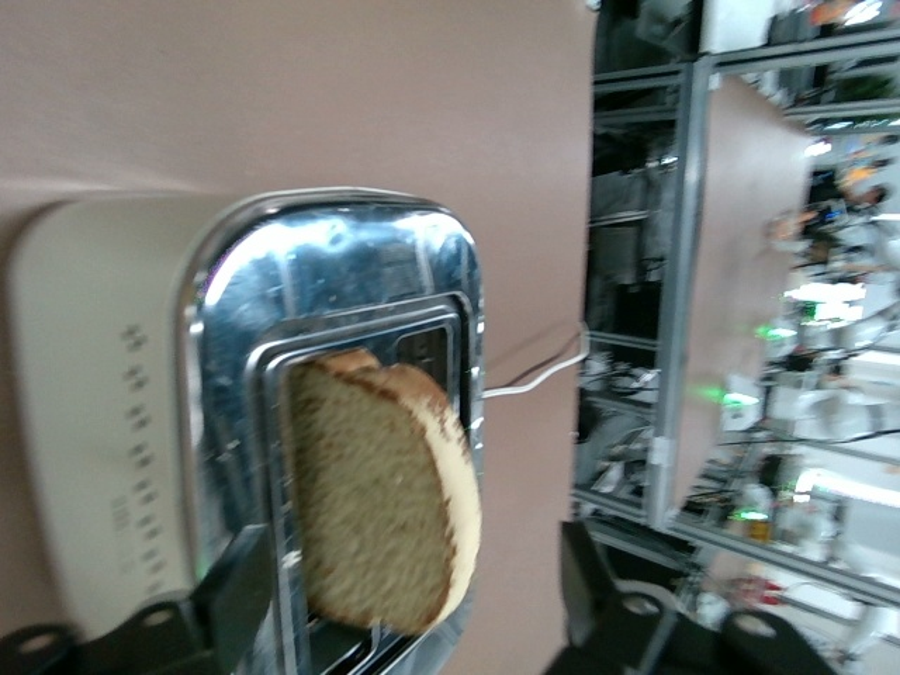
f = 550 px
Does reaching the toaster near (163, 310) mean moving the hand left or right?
left

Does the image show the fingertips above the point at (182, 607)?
yes

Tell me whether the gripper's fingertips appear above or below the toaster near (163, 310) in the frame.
below

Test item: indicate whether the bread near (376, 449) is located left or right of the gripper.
left

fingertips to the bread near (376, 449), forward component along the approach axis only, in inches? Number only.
0.9

